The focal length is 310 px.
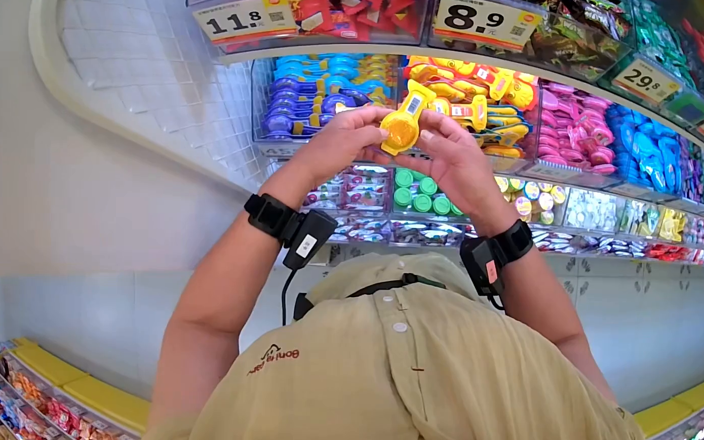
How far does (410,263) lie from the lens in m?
0.441

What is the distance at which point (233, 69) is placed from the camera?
0.380 meters

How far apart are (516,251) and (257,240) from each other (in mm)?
278

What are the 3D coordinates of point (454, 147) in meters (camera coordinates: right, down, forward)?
(0.111, -0.079, 0.319)

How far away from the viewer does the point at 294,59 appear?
1.588 feet

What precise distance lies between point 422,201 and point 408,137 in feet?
1.064

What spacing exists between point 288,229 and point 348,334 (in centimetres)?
15.8

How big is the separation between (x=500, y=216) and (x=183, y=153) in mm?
334

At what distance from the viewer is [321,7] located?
0.244 m

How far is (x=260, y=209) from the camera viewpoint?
1.021 feet

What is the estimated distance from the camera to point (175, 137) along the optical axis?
25.9 cm

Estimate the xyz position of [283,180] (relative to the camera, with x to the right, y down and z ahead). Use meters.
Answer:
(-0.072, -0.042, 0.319)

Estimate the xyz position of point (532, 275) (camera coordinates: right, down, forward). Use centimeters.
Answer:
(20.4, 5.8, 30.6)

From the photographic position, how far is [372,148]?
37.8cm

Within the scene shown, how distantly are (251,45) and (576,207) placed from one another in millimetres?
793

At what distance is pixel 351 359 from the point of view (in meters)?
0.185

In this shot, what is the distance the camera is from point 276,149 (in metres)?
0.473

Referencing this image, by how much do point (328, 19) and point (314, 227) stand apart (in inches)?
8.56
